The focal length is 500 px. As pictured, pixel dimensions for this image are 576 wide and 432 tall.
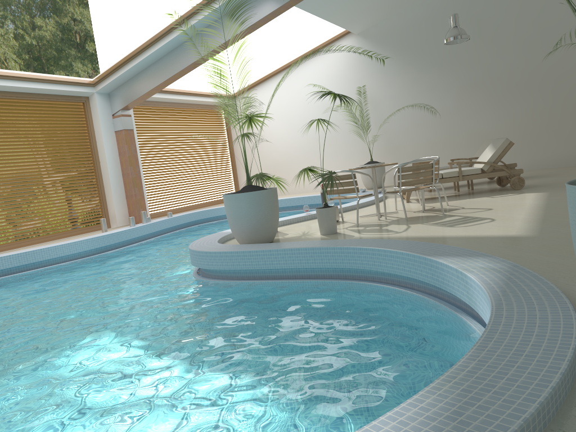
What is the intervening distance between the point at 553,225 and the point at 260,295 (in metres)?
2.82

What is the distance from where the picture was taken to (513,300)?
247 centimetres

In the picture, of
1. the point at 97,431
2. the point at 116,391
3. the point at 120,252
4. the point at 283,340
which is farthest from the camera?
the point at 120,252

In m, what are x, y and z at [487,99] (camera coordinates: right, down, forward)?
(4.88, -2.85, 12.18)

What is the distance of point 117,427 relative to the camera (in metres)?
2.42

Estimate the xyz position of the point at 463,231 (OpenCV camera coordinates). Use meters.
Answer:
(1.76, 0.16, 5.01)

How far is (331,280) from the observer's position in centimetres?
476

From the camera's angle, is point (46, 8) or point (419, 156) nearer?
point (419, 156)

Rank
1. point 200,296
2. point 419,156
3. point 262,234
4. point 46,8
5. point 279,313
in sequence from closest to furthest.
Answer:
point 279,313
point 200,296
point 262,234
point 419,156
point 46,8

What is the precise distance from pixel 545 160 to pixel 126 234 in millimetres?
9612

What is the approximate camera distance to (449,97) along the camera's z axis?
12599 mm

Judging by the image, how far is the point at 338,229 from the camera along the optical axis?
6.31 meters

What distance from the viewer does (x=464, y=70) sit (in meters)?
12.3

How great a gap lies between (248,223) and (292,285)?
121 centimetres

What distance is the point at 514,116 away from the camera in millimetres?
11963

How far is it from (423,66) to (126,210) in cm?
821

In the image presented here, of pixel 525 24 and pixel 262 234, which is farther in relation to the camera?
pixel 525 24

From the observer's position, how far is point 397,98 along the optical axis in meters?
13.2

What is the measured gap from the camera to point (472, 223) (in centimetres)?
541

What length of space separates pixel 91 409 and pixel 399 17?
12580 millimetres

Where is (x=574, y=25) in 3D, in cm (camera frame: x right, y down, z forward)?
(637, -424, 1111)

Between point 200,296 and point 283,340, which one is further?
point 200,296

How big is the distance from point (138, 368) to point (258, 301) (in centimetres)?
141
